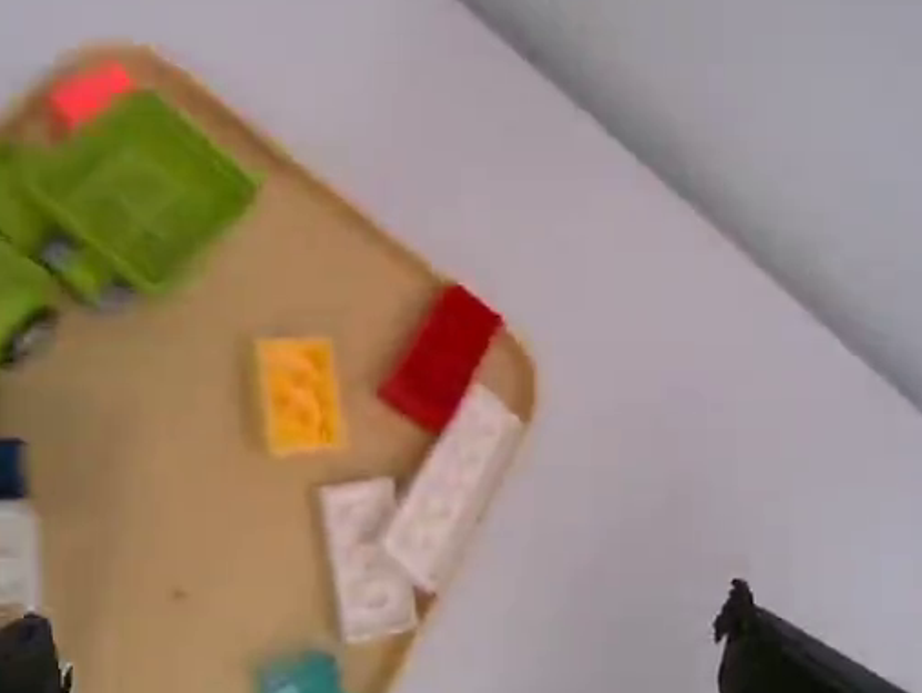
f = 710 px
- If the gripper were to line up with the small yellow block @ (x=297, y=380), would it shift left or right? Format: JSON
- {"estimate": "left"}
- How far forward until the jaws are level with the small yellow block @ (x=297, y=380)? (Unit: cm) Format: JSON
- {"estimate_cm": 20.6}
